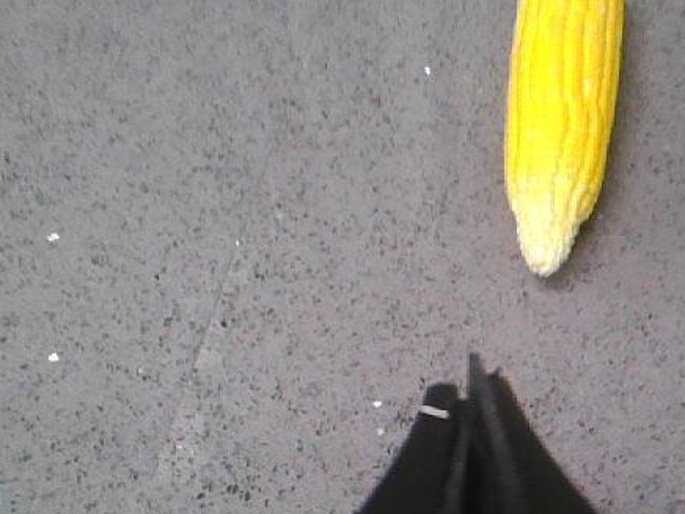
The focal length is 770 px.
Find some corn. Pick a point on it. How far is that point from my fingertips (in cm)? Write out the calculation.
Where the fingertips would meet: at (476, 441), depth ≈ 11.7 cm
Corn: at (567, 27), depth ≈ 34.6 cm
Ahead = object depth − fingertip depth = 34.6 − 11.7 = 22.9 cm
Right of the fingertips ≈ 4.6 cm
Down from the fingertips ≈ -12.2 cm
Distance = √(ahead² + right² + down²) = √(22.9² + 4.6² + (-12.2)²) = 26.4 cm
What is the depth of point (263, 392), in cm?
29.3
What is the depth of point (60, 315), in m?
0.310
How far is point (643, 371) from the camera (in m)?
0.298
